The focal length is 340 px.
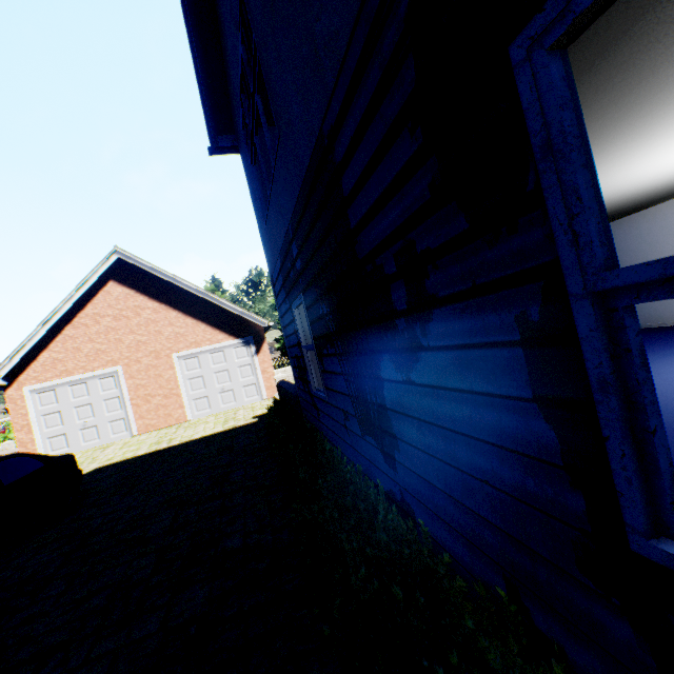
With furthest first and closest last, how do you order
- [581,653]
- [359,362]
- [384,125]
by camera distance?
[359,362] > [384,125] > [581,653]

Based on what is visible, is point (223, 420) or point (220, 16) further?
point (223, 420)

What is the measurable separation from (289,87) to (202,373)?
13.7 meters

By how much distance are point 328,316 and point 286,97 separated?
225 centimetres

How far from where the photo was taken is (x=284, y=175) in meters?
4.21

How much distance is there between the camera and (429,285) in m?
1.77

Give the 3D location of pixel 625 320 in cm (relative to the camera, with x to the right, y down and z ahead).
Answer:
(82, -5, 96)

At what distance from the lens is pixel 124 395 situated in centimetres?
1420

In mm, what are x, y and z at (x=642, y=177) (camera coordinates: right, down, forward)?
(5121, -2670, 5641)

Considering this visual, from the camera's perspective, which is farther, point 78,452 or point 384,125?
point 78,452

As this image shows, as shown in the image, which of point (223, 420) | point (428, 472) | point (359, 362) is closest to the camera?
point (428, 472)

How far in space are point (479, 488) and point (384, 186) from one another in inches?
68.4

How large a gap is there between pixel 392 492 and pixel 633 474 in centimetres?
237

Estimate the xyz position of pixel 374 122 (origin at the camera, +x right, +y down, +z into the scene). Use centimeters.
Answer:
(21, -122, 191)

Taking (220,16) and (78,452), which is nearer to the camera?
(220,16)

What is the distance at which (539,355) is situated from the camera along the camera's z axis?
121 cm

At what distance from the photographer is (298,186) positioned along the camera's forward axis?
3730 mm

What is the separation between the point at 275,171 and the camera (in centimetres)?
467

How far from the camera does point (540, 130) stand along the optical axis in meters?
1.00

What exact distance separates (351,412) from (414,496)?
1330 mm

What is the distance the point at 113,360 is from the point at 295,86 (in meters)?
14.7

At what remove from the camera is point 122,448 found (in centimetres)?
1282

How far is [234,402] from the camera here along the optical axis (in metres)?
15.4
